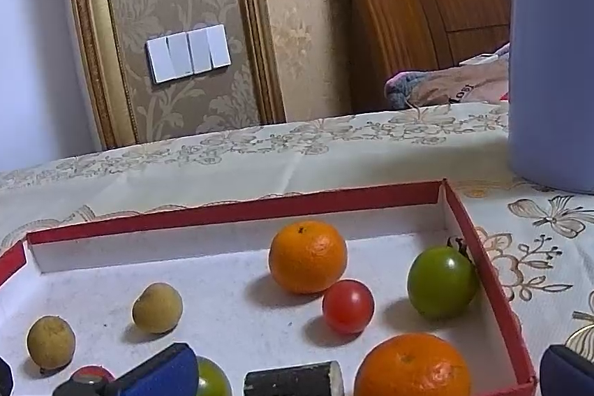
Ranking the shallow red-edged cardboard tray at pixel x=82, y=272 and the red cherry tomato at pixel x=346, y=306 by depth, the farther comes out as the shallow red-edged cardboard tray.
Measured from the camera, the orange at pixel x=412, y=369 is 17.9 cm away.
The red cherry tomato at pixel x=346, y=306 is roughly 2.5 cm across.
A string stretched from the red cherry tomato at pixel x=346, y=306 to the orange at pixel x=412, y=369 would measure 6.9 cm.
